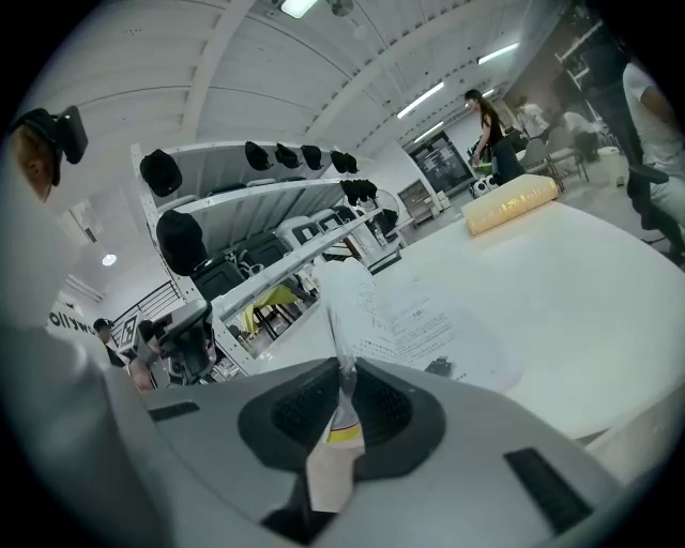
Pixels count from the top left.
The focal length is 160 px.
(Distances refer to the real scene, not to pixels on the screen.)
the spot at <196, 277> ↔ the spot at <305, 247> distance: 53 centimetres.
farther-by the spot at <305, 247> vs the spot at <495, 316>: 67 centimetres.
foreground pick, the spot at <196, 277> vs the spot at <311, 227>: The spot at <196, 277>.
